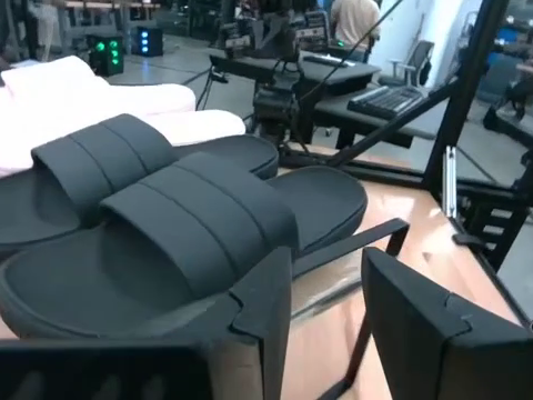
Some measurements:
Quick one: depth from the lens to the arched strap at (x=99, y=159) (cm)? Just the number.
22.7
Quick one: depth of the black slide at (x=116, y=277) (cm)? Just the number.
18.7
